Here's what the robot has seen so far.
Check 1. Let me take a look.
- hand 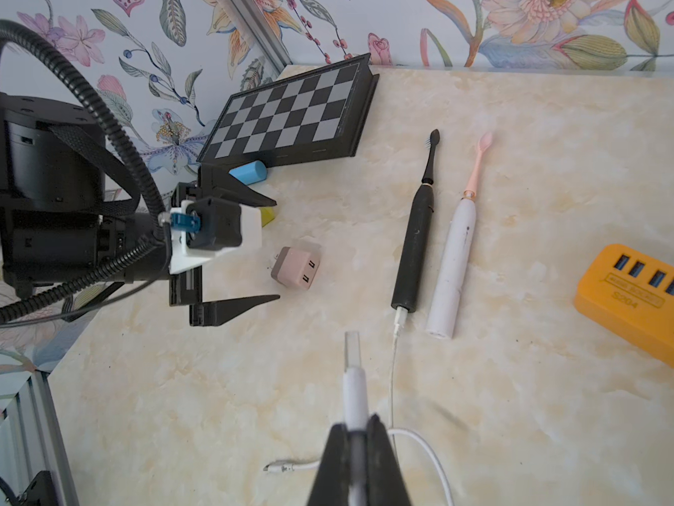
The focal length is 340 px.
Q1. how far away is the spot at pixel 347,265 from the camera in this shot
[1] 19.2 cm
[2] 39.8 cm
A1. [2]

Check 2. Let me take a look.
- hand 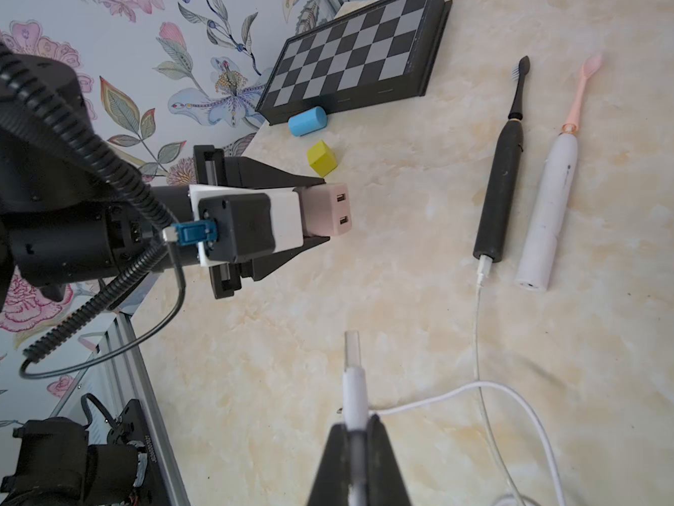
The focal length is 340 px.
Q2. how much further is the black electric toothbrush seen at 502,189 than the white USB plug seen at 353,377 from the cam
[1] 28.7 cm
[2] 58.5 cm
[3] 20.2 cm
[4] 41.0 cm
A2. [3]

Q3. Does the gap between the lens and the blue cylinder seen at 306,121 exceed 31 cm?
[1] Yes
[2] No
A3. [1]

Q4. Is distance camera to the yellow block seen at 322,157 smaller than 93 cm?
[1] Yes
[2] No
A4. [1]

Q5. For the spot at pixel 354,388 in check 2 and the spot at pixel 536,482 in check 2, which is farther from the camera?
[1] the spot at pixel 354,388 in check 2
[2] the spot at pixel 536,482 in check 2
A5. [2]

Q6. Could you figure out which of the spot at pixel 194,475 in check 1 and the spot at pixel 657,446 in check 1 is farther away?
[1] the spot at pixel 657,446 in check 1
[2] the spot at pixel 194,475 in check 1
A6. [2]

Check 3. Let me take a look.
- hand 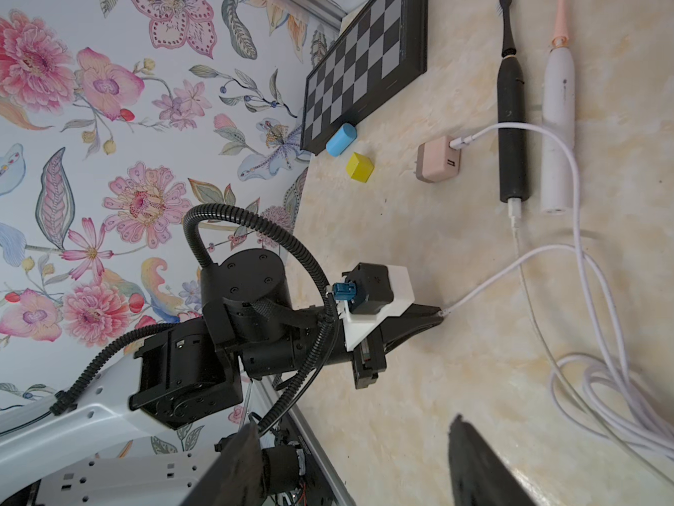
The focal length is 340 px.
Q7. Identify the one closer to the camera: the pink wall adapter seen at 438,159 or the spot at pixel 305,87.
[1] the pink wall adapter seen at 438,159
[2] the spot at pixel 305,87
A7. [1]

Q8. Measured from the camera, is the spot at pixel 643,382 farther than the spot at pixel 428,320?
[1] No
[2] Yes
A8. [1]

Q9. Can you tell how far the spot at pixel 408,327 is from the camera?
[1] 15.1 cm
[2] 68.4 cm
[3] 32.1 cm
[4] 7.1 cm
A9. [3]

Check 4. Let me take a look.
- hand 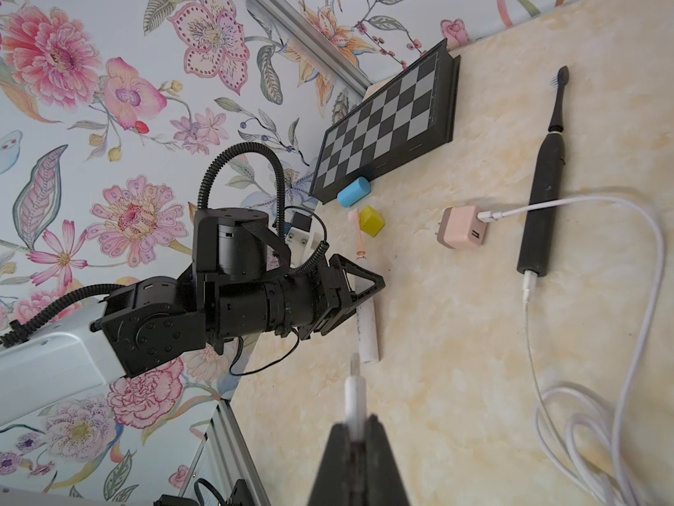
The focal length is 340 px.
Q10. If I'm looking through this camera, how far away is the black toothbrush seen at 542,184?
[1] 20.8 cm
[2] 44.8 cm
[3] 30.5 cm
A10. [3]

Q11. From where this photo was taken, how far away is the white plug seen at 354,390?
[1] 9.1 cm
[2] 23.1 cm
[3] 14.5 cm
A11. [1]

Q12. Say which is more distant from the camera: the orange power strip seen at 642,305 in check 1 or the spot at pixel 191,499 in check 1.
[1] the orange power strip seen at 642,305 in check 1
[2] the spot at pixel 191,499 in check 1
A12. [2]

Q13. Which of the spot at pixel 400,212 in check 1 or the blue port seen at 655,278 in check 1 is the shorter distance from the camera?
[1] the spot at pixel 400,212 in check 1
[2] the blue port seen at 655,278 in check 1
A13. [2]

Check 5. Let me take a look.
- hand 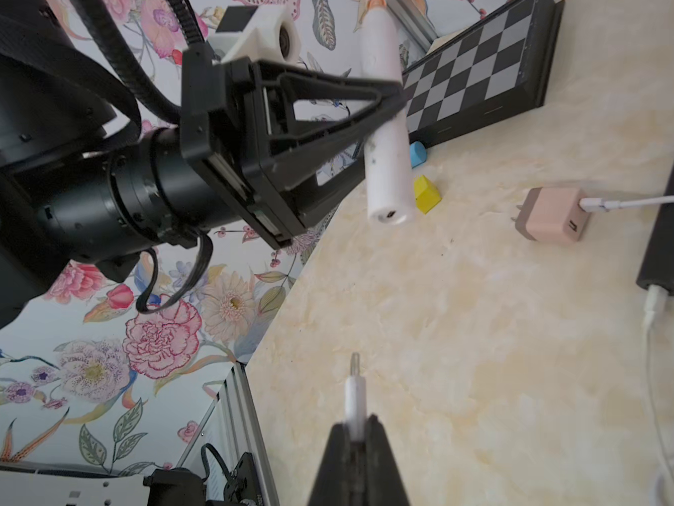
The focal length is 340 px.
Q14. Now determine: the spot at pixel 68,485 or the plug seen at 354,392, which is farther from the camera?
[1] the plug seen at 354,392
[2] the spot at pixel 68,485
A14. [2]

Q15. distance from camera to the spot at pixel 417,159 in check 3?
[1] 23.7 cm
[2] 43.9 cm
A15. [2]

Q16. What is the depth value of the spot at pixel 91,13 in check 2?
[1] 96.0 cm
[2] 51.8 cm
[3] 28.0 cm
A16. [2]

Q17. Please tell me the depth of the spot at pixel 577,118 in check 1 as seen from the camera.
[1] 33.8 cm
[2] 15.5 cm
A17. [1]

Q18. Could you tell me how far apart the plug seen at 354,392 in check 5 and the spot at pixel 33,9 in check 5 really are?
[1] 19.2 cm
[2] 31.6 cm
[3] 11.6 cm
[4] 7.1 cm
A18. [1]

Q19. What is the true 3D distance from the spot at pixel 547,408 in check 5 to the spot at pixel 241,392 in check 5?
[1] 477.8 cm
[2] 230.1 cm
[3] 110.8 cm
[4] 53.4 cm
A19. [4]

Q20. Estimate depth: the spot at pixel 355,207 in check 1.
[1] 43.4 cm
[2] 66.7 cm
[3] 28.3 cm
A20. [1]

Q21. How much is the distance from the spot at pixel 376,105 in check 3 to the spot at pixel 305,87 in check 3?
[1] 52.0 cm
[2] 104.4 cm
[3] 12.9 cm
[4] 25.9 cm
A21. [4]

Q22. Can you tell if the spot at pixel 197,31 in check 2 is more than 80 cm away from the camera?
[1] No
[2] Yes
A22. [1]

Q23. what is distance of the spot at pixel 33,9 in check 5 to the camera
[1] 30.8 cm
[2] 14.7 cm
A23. [2]

